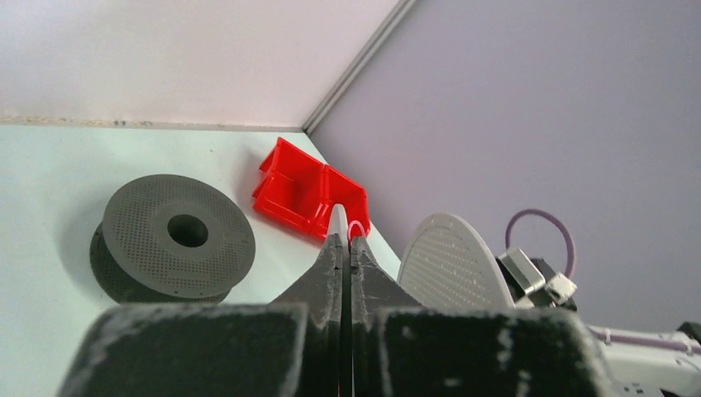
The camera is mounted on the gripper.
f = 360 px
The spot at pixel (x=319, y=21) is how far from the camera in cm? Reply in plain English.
Looks like 74.2 cm.
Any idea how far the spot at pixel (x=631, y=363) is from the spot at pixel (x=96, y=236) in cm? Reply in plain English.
I get 68.4 cm.
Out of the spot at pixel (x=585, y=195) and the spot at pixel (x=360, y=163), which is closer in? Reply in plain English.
The closer one is the spot at pixel (x=585, y=195).
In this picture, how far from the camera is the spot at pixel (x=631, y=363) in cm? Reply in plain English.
Approximately 41.7 cm.
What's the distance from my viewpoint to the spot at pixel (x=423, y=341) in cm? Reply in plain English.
3.2 cm or so.
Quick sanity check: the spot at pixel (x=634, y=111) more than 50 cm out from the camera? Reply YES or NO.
YES
